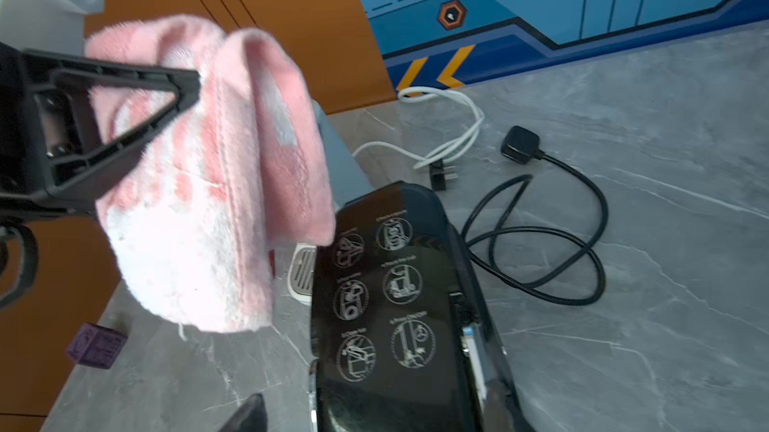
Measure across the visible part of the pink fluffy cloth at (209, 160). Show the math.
Physical size ≈ 14.2 cm
Edge pixels: (192, 16), (230, 331)
Apparent size = √((230 − 192)² + (331 − 16)²) = 317 px
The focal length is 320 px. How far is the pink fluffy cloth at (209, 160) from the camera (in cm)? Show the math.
Depth = focal length × physical size ÷ apparent size = 320 × 14.2 ÷ 317 = 14.3 cm
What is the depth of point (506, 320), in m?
0.380
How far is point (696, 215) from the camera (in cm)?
36.1
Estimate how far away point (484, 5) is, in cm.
51.0
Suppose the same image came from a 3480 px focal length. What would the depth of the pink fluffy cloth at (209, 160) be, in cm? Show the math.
Depth = focal length × physical size ÷ apparent size = 3480 × 14.2 ÷ 317 = 155.9 cm
